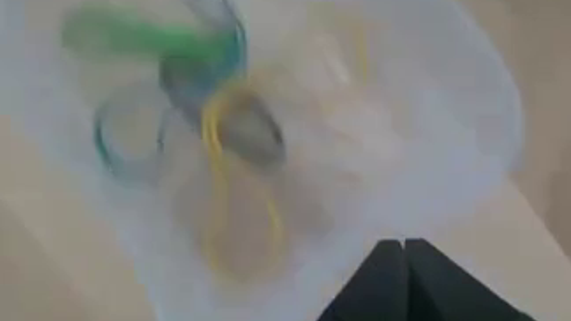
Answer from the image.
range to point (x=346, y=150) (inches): 10.1
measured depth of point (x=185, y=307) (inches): 9.9
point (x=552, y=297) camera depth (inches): 10.3
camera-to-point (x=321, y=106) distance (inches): 10.1
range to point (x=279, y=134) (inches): 10.1
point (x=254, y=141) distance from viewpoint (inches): 10.0
